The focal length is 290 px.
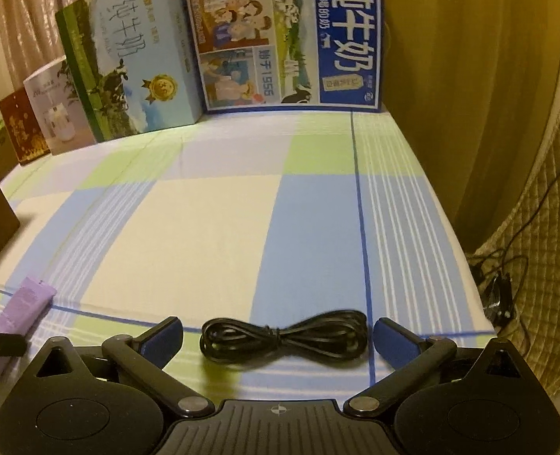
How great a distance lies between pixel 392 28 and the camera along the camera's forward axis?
39.1 cm

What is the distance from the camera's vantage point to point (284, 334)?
153 millimetres

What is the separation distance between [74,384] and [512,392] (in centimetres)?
10.8

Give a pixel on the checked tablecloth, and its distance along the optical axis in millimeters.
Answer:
(201,230), 243 millimeters

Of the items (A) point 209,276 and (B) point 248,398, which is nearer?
(B) point 248,398

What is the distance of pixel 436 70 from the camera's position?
428mm

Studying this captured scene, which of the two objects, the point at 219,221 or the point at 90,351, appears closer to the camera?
the point at 90,351

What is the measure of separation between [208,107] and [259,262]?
13.22 inches

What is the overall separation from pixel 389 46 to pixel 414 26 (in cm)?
6.5

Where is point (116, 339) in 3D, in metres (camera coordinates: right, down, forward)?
(-0.055, 0.036, 0.081)

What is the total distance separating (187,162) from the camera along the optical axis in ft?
1.09

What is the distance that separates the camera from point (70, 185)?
1.121 feet

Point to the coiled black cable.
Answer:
(283,337)

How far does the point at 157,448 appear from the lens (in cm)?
3.8

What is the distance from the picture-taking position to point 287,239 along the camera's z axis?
0.742ft

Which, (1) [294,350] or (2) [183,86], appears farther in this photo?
(2) [183,86]

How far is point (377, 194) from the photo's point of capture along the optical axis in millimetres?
260

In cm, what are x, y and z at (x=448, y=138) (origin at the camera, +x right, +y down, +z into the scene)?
(35.3, -19.3, 52.0)

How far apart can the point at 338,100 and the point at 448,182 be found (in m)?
0.37
